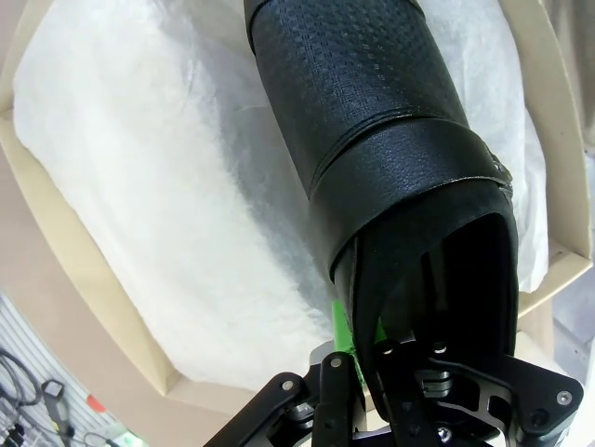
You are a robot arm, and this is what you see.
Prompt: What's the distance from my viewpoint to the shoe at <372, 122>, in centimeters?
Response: around 8.7 centimeters

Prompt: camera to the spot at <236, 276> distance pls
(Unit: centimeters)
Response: around 19.1 centimeters

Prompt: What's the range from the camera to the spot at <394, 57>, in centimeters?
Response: around 9.1 centimeters

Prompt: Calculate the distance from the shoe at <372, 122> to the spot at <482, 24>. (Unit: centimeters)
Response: around 14.9 centimeters

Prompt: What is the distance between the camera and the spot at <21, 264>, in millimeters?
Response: around 308 millimeters

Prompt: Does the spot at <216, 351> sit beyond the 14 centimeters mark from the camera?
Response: yes

